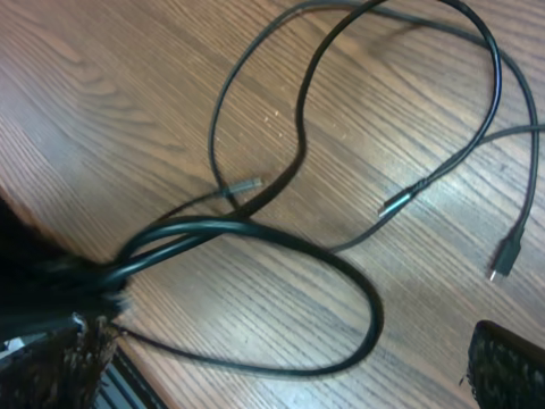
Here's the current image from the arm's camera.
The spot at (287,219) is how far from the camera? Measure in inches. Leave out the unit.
12.4
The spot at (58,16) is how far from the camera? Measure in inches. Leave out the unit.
17.5
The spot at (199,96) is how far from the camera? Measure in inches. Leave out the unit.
14.1
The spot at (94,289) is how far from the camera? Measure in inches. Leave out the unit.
5.2
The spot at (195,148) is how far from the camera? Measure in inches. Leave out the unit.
14.0
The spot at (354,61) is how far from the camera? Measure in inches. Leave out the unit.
11.6
